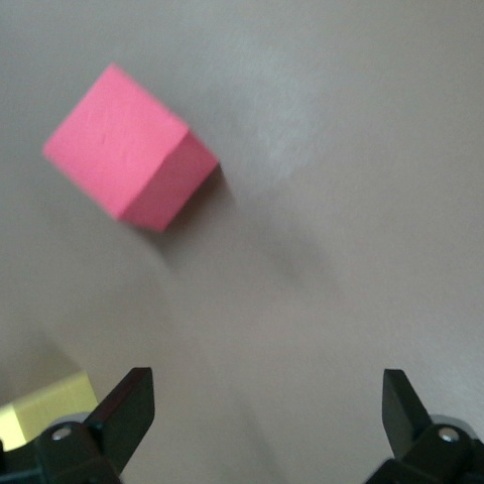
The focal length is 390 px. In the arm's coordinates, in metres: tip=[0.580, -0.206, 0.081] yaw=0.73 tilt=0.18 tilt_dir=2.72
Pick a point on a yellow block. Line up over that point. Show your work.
Yellow block: at (17, 422)
Going straight down, the gripper lands at: (287, 352)
Gap right in the picture ≈ -0.135 m
Gap up in the picture ≈ -0.024 m
Picture right, in the arm's axes = (cos(yaw), sin(yaw)) = (cos(0.73), sin(0.73)) = (0.745, 0.667)
Picture up, in the arm's axes = (-sin(yaw), cos(yaw)) = (-0.667, 0.745)
Move = gap right * picture right + gap up * picture up = -0.135 * (0.745, 0.667) + (-0.024) * (-0.667, 0.745) = (-0.085, -0.108) m
Target = tip + move = (0.580, -0.206) + (-0.085, -0.108) = (0.495, -0.314) m
Distance to move = sqrt((-0.085)^2 + (-0.108)^2) = 0.137 m
Lined up before moving (within 0.02 m)? 0.137 >= 0.02, so no
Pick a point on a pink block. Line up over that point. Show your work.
Pink block: at (138, 160)
Going straight down, the gripper lands at: (287, 352)
Gap right in the picture ≈ -0.071 m
Gap up in the picture ≈ 0.112 m
Picture right, in the arm's axes = (cos(yaw), sin(yaw)) = (cos(0.73), sin(0.73)) = (0.745, 0.667)
Picture up, in the arm's axes = (-sin(yaw), cos(yaw)) = (-0.667, 0.745)
Move = gap right * picture right + gap up * picture up = -0.071 * (0.745, 0.667) + 0.112 * (-0.667, 0.745) = (-0.128, 0.036) m
Target = tip + move = (0.580, -0.206) + (-0.128, 0.036) = (0.452, -0.170) m
Distance to move = sqrt((-0.128)^2 + 0.036^2) = 0.133 m
Lined up before moving (within 0.02 m)? 0.133 >= 0.02, so no
